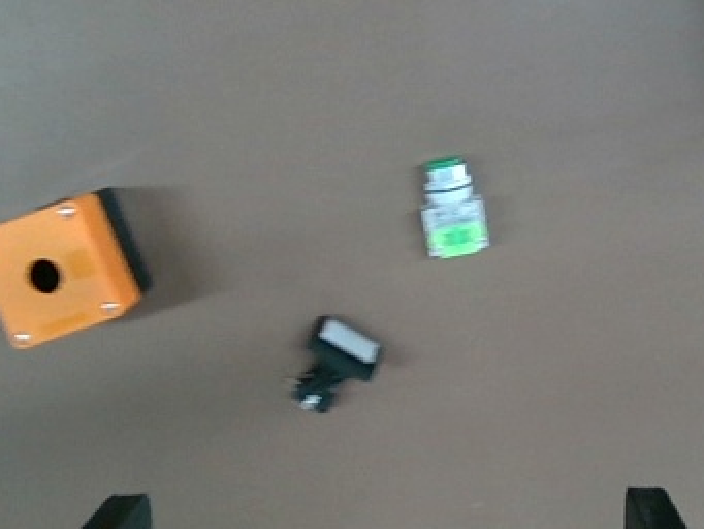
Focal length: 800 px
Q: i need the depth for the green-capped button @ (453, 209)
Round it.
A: 52 centimetres.
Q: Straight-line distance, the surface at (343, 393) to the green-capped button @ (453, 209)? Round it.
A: 16 centimetres.
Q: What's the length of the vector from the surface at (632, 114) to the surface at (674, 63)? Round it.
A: 4 centimetres.
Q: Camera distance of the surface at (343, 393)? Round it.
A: 59 centimetres.
